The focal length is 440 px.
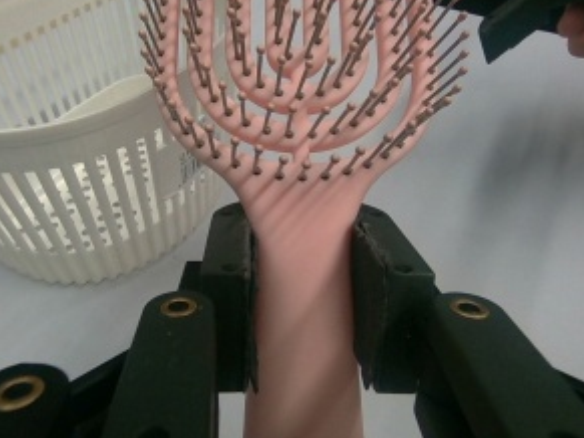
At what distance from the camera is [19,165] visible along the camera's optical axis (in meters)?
0.14

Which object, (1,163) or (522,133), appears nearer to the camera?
(1,163)

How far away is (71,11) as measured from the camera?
0.729 feet

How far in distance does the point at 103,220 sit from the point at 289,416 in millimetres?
129

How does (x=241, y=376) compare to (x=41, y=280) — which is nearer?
(x=241, y=376)

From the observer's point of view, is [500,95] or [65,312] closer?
[65,312]

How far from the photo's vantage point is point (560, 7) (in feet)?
0.80

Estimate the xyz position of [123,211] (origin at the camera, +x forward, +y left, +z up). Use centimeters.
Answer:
(17.7, 7.1, 0.3)

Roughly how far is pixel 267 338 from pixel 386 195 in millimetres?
202

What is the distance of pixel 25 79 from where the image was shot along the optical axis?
0.21m

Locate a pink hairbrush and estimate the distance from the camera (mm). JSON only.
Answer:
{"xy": [306, 91], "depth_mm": 82}

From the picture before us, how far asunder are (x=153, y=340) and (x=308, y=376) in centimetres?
3.3

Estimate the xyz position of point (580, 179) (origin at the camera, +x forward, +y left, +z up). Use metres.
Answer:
(0.298, -0.189, 0.026)

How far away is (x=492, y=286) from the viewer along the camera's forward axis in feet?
0.78

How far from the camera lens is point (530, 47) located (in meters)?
0.41

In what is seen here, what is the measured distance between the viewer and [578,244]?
0.26m

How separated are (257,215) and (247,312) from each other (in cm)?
1.8

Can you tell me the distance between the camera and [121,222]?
7.21 inches
